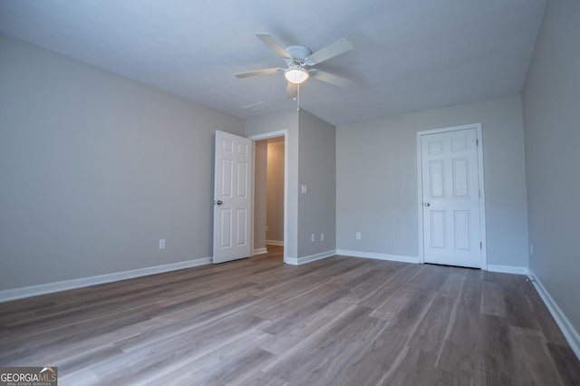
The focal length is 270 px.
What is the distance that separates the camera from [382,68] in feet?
9.97

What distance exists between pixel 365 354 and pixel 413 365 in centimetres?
25

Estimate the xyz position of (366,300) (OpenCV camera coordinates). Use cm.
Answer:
(72, 101, 251)

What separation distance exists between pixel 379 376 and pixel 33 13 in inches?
142

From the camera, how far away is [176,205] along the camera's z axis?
3766 millimetres

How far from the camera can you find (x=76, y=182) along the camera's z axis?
284 centimetres

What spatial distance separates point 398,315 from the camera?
214cm

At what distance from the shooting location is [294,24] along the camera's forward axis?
7.56ft

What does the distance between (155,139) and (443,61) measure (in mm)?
3593

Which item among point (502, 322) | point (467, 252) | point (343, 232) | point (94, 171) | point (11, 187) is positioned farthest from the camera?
point (343, 232)

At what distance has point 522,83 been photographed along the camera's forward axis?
11.1 ft

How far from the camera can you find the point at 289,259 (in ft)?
13.8

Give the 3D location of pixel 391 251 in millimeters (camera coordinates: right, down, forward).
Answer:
(1739, 997, 4547)

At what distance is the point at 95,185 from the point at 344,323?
296 centimetres

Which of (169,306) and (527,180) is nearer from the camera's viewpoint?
(169,306)

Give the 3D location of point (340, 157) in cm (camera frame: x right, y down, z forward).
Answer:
(99, -70, 524)

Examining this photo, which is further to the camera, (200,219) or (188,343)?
(200,219)

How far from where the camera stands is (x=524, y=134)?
3.57m

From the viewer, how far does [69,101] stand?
2.83 meters

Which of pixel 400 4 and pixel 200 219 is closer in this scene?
pixel 400 4

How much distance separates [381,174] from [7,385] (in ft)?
15.6

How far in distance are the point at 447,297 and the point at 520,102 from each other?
9.81 ft

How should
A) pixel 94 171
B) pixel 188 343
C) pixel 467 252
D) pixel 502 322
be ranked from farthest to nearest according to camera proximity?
pixel 467 252 → pixel 94 171 → pixel 502 322 → pixel 188 343
